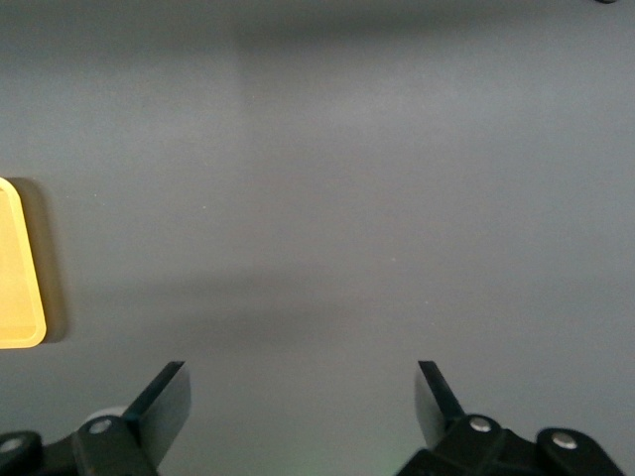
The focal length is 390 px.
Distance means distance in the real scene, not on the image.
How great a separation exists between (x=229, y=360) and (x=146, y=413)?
0.53 m

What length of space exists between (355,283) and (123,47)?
471mm

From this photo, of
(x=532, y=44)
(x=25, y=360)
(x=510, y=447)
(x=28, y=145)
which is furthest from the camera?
(x=25, y=360)

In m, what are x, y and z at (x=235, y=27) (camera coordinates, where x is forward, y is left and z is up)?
(0.519, 0.115, 0.289)

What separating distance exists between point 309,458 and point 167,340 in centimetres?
31.3

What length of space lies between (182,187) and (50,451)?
1.621ft

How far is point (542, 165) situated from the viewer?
548mm

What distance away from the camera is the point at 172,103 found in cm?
54.0

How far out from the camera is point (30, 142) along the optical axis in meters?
0.55

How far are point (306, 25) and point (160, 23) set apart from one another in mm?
199

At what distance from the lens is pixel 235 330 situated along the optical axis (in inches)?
23.91

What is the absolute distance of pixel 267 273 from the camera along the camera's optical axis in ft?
1.93

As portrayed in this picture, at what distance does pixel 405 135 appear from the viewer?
0.54m

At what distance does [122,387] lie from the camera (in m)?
0.63

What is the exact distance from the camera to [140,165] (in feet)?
1.83

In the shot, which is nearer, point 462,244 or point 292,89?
point 292,89

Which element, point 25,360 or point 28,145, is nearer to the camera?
point 28,145

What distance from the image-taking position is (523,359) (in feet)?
2.00

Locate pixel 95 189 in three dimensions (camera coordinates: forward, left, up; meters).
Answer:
(0.566, 0.333, 0.074)

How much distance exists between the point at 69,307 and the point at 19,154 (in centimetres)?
24.3

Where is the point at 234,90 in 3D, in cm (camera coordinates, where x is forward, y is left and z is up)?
(53.5, 12.0, 20.8)

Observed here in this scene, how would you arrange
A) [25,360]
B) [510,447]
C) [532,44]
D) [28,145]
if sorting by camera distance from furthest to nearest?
1. [25,360]
2. [28,145]
3. [532,44]
4. [510,447]
